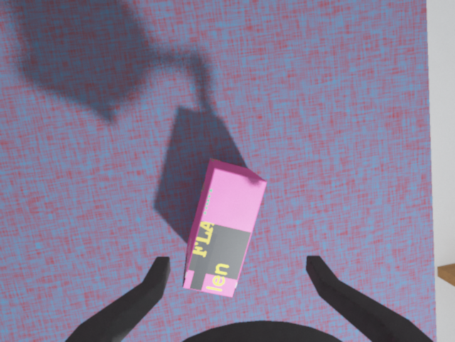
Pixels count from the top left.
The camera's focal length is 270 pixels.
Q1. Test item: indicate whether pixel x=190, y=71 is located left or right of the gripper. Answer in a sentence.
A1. For alignment with pixel x=190, y=71, the direction of travel is left.

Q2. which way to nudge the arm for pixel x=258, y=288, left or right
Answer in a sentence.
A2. In the photo, pixel x=258, y=288 is found to the right of the gripper.

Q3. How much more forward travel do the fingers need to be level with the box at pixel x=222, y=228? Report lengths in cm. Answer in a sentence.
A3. The gripper's remaining advance to be level with the box at pixel x=222, y=228 is 5.7 cm.

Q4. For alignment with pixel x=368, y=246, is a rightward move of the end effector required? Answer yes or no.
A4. Yes.

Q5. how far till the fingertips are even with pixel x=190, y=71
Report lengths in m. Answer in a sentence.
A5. The along-axis distance from the fingertips to pixel x=190, y=71 works out to 0.153 m.

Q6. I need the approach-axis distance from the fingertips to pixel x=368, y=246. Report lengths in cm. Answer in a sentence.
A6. Counting only the direction the gripper points, pixel x=368, y=246 is ahead of the jaw tips by 14.8 cm.

